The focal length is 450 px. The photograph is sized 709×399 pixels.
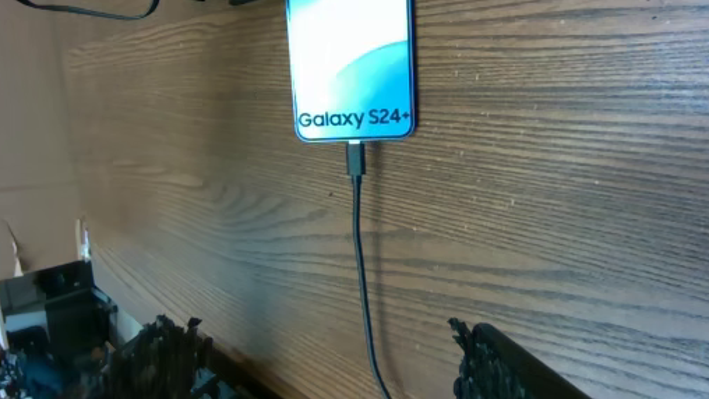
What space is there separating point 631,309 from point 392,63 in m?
0.176

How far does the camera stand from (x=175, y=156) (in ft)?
1.659

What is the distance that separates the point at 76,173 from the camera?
78.0 cm

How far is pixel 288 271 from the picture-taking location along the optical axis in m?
0.397

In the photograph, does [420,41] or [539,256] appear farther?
[420,41]

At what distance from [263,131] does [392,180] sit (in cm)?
14.2

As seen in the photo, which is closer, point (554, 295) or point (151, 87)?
point (554, 295)

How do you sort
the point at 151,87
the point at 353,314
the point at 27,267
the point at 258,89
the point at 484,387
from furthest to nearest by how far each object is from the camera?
1. the point at 27,267
2. the point at 151,87
3. the point at 258,89
4. the point at 353,314
5. the point at 484,387

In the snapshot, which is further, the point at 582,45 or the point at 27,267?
the point at 27,267

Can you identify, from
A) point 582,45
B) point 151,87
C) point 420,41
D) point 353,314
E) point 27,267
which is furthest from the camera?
point 27,267

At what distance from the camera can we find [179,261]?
552 millimetres

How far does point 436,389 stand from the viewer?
31.0 cm

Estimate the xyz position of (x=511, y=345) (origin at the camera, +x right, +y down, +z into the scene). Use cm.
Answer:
(2.8, 2.6, 8.3)

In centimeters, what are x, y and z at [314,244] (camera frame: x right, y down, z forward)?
(-3.2, 3.6, 36.6)

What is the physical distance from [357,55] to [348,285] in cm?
17.0

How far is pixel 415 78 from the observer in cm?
27.1

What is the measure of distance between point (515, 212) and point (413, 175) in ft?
0.220

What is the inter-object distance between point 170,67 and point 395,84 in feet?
1.020

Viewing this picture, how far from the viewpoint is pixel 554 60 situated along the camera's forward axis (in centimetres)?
21.8

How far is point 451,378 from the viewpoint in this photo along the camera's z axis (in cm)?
29.9

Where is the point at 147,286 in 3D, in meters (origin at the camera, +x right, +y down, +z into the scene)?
(-0.300, 0.126, 0.645)

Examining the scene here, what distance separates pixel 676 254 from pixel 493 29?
13.4 centimetres

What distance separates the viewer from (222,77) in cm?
41.0
